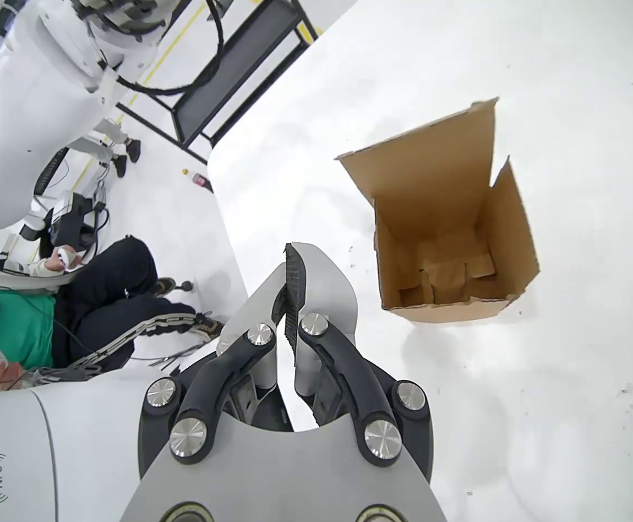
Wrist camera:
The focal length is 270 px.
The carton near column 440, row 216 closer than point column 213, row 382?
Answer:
no
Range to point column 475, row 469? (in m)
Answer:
0.22 metres
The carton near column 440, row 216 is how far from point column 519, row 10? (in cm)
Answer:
29 centimetres
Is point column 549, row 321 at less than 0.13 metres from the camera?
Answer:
no
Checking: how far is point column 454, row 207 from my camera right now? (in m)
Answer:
0.22 metres
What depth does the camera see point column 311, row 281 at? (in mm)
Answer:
93 millimetres
